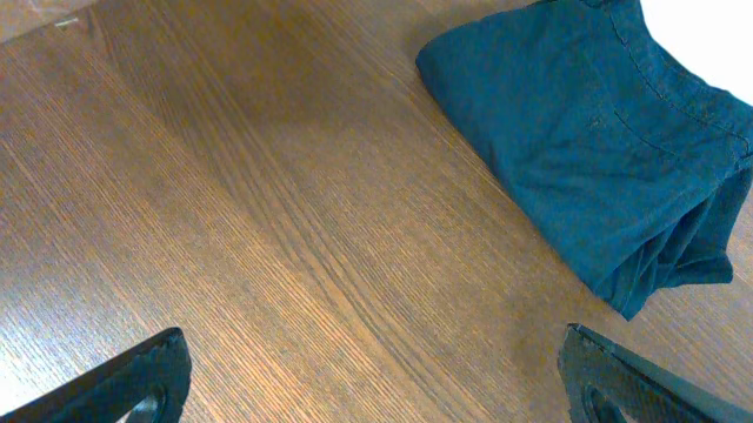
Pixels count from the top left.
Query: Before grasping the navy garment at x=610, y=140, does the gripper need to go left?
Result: No.
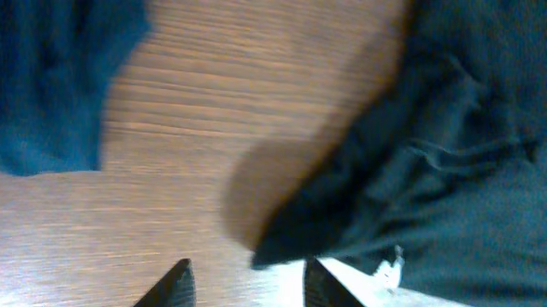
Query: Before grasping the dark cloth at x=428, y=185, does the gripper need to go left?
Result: No.
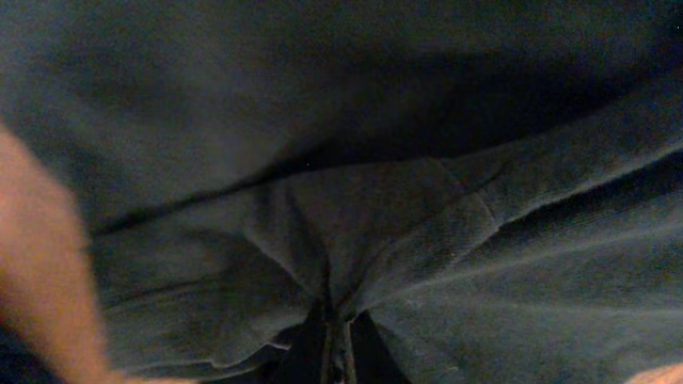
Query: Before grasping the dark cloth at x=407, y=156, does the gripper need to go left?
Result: No.
